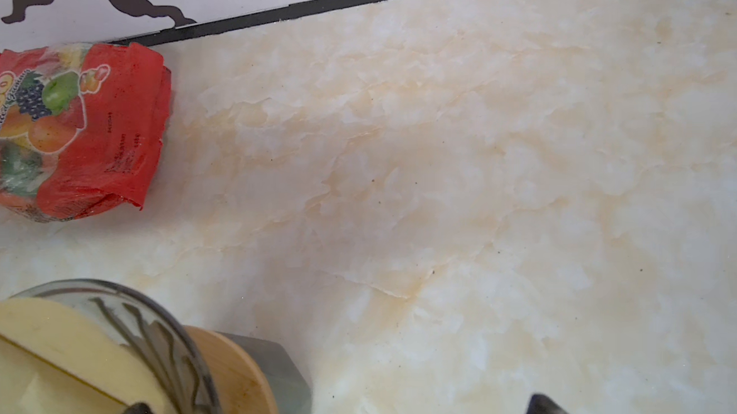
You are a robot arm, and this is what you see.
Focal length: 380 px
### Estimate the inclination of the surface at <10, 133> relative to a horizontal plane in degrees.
10

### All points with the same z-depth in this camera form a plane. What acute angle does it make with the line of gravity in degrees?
67

